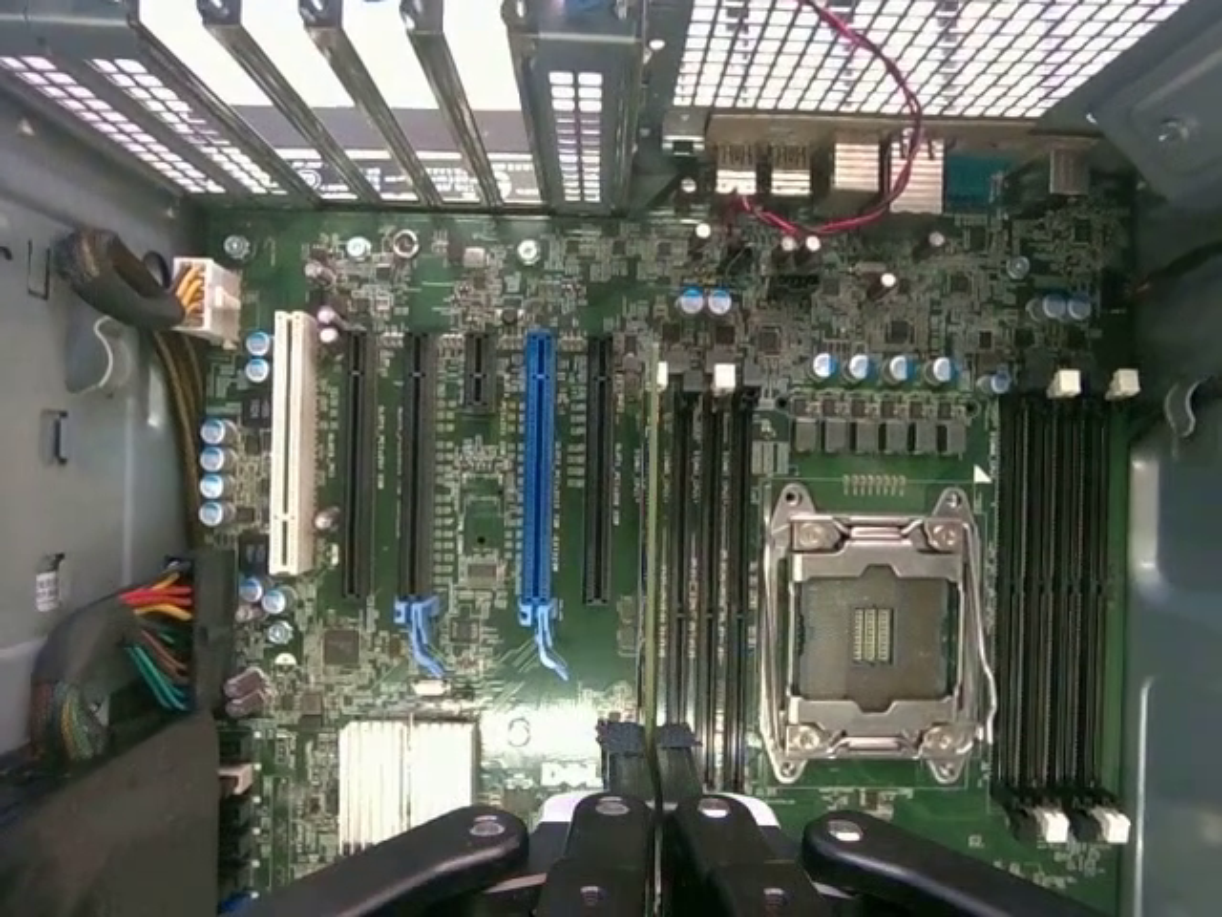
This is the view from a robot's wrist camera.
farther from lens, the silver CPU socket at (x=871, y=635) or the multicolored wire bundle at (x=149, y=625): the silver CPU socket
